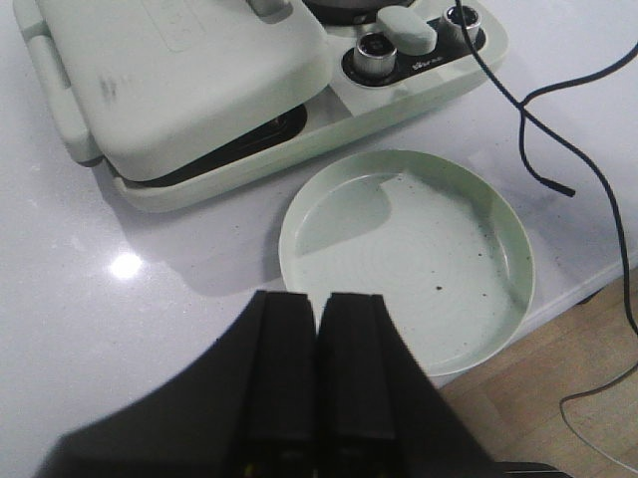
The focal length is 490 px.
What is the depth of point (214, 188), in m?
0.356
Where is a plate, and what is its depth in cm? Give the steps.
Pixel: (406, 226)
Endpoints: (297, 195), (525, 312)
Size in the image = √((525 - 297)² + (312 - 195)²) = 256 px
Actual size ≈ 18.4 cm
Depth = focal length × actual size / size in the image = 490 × 18.4 / 256 = 35.2 cm
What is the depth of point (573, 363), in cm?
114.3
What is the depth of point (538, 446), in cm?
104.5
